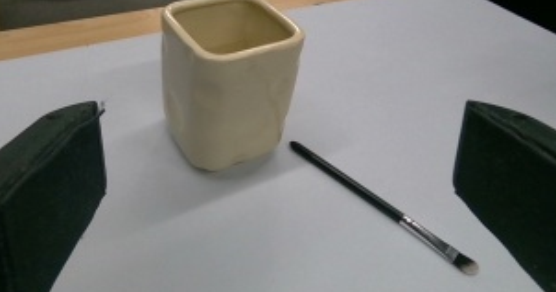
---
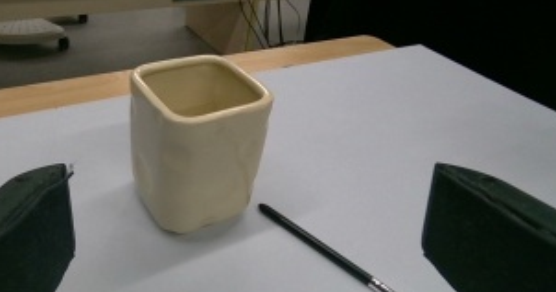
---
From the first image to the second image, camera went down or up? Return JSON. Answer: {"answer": "up"}
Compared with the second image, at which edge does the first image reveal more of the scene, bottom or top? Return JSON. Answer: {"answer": "bottom"}
